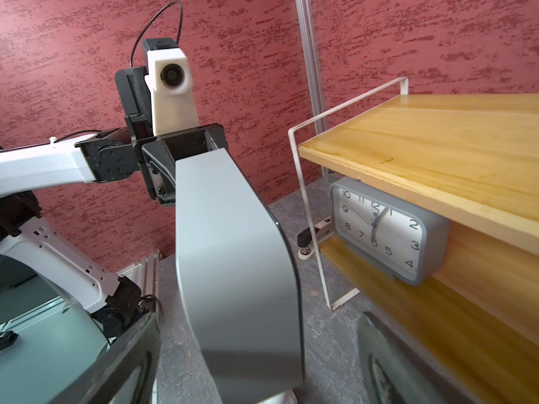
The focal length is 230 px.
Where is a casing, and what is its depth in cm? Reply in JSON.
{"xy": [236, 262], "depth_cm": 8.1}
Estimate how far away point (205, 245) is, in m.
0.084
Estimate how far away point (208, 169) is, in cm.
13.5
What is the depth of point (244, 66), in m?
0.711
